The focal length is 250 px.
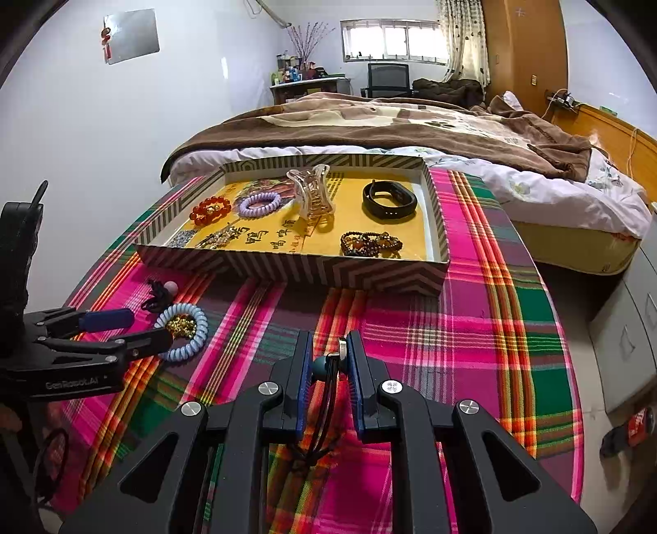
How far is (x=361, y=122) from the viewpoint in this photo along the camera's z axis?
0.869m

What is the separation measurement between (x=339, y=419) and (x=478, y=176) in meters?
0.612

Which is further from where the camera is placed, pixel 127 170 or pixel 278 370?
pixel 127 170

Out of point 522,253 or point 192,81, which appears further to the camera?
point 192,81

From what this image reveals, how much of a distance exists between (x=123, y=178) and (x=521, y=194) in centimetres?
176.2

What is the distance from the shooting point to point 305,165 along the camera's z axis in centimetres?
36.4

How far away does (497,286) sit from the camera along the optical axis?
0.180 m

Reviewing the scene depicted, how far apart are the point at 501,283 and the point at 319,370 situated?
0.577 feet

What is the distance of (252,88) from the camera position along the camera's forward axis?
1829 millimetres

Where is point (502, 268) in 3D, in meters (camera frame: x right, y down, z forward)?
(0.163, -0.006, 0.194)

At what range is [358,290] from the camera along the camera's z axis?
196 mm

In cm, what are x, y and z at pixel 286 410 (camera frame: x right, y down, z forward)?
(-1.2, 4.1, 6.9)

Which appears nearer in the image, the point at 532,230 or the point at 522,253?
the point at 522,253

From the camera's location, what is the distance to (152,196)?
1.238 metres

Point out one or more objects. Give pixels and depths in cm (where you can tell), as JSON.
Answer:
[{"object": "red bead bracelet", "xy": [210, 210]}, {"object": "teal bead pendant", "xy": [322, 366], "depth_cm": 10.8}, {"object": "striped tray", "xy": [288, 269], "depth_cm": 19.4}, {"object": "coil tie", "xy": [185, 333]}]

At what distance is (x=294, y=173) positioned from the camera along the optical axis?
0.840 ft

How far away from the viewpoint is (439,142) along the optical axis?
65.7 cm

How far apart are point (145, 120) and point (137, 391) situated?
1638 mm
